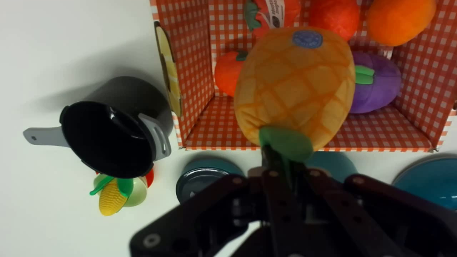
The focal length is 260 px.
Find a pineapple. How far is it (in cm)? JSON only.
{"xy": [294, 85], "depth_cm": 15.1}
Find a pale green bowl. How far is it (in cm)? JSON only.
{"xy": [137, 196], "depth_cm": 40.6}
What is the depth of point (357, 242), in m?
0.076
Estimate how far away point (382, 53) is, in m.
0.301
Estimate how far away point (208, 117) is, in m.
0.314
